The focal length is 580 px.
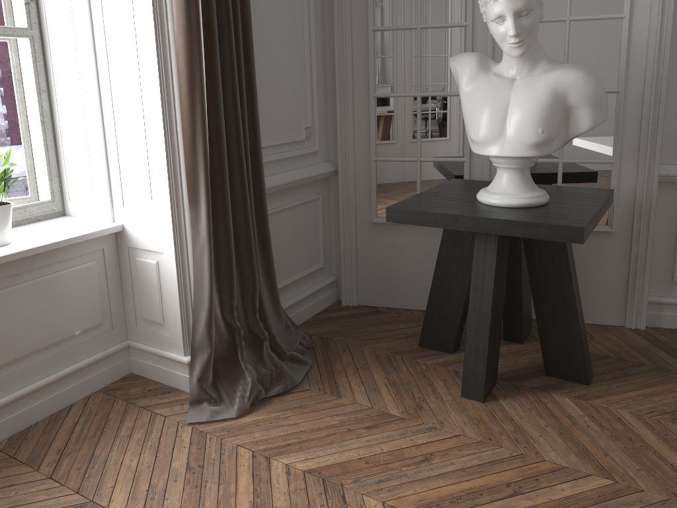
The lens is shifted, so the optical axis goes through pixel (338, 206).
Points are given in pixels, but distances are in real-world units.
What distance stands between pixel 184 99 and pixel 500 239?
4.34ft

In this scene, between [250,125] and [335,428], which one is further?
[250,125]

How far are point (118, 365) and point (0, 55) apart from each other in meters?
3.55

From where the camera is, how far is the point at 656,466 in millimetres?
1905

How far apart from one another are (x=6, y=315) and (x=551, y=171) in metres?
2.45

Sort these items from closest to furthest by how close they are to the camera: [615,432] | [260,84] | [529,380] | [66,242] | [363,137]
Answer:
[615,432], [66,242], [529,380], [260,84], [363,137]

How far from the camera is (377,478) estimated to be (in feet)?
6.18

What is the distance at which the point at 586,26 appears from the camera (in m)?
2.71

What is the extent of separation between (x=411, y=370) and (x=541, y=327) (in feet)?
1.92

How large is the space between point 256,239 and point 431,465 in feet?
3.67

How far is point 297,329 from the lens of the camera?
2.83 meters

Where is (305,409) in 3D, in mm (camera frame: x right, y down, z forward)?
(-128, 795, 2288)

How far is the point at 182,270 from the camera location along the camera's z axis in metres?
2.36

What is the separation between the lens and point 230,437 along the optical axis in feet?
6.96

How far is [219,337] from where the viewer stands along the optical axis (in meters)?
2.38

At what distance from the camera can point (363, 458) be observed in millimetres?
1986

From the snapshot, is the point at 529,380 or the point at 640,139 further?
the point at 640,139

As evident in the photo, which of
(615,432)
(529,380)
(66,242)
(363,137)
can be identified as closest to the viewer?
(615,432)

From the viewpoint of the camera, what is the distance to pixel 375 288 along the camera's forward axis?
3.28 metres

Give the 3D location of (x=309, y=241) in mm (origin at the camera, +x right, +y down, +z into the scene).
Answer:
(-158, 189, 3138)

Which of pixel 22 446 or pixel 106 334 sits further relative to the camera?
pixel 106 334

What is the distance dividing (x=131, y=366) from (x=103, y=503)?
2.83 feet

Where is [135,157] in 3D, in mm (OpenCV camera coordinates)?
(-815, -198, 2342)
